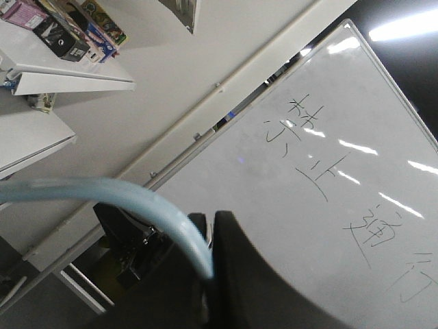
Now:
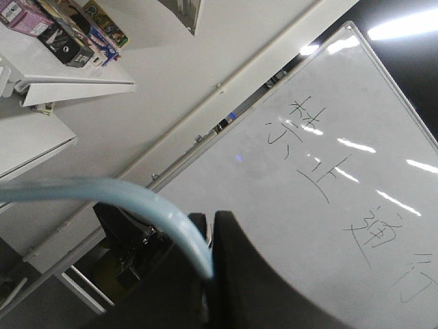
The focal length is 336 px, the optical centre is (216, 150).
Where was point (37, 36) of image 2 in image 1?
[33, 29]
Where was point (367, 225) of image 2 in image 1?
[366, 223]
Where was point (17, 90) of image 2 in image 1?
[9, 79]
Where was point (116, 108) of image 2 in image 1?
[116, 107]
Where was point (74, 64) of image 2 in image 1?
[69, 58]
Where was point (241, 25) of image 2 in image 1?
[240, 24]
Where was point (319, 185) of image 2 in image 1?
[318, 183]
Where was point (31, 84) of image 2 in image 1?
[23, 73]
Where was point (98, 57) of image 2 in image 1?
[95, 53]
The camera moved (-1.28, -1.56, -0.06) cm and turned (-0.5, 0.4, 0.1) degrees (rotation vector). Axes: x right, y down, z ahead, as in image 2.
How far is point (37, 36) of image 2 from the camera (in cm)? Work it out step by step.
In image 1: (33, 29)
Lens distortion: small
Without the rotation = (33, 29) rotated by (0.5, -0.4, -0.1) degrees = (29, 26)
Shift in y = 26 - 36 = -10 px
Pixels from centre = 26 - 150 = -124 px
Depth = (focal length · move down - pixels from centre · move ahead) / shift = (336 · (-1.56) - (-124) · (-0.06)) / (-10) = (-524.16 - 7.44) / (-10) = -531.6 / (-10) = 53.2 cm
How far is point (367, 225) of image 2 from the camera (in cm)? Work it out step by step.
In image 1: (366, 223)
Lens distortion: small
Without the rotation = (366, 223) rotated by (0.5, -0.4, -0.1) degrees = (363, 219)
Shift in y = 219 - 225 = -6 px, too small to triangulate
Depth by eye ≈ 111.5 cm
